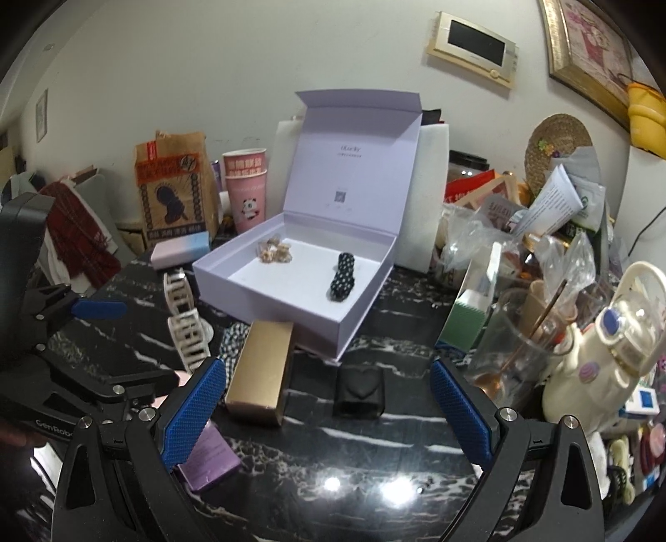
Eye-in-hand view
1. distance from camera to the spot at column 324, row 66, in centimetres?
Depth: 48.7 centimetres.
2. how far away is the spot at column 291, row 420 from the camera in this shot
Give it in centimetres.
Around 21.1 centimetres.
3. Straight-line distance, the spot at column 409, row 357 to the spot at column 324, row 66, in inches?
About 27.1 inches.
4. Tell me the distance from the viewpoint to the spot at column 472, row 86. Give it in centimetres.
That's 42.8 centimetres.
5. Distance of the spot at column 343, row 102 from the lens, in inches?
15.0 inches, roughly.
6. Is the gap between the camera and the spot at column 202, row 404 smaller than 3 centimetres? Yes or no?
no
